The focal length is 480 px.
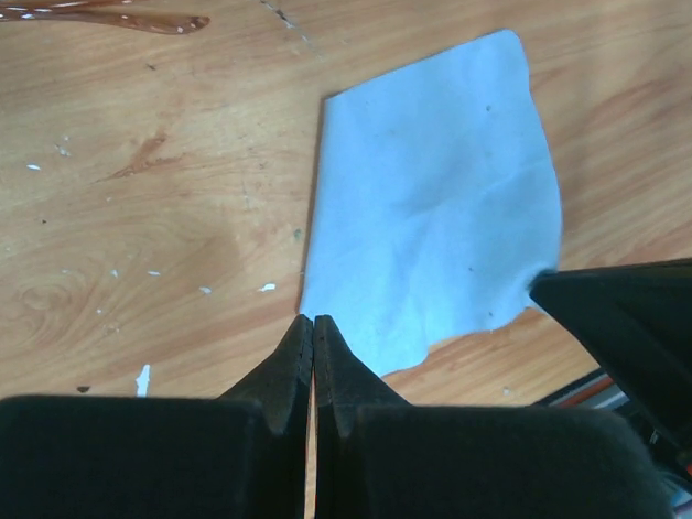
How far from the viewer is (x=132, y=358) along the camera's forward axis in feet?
0.611

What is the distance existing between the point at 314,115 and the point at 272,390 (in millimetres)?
130

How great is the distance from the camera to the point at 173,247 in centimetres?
18.0

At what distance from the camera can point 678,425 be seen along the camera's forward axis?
176mm

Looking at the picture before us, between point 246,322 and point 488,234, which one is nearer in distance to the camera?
point 246,322

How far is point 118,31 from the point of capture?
152 mm

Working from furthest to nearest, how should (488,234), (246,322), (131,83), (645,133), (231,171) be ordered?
(645,133), (488,234), (246,322), (231,171), (131,83)

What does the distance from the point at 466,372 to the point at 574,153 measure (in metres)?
0.128

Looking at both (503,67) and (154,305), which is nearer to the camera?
(154,305)

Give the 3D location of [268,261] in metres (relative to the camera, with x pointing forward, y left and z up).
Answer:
(0.198, 0.033, -0.001)

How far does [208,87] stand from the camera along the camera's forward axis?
0.169 metres

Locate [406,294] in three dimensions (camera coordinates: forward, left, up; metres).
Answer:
(0.231, -0.028, -0.017)

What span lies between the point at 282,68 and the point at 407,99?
5.5cm

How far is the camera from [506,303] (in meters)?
0.261

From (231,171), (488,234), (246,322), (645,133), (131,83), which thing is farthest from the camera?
(645,133)

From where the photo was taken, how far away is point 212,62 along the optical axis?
0.167 m

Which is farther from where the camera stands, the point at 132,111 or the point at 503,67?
the point at 503,67

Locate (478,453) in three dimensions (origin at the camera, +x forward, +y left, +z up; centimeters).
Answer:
(3.2, -0.9, -1.3)

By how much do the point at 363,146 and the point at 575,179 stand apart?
0.125 metres

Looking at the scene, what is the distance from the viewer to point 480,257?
0.799 feet

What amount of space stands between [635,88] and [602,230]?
7.5cm

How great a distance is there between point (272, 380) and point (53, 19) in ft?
0.450

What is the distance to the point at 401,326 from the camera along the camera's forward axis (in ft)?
0.772
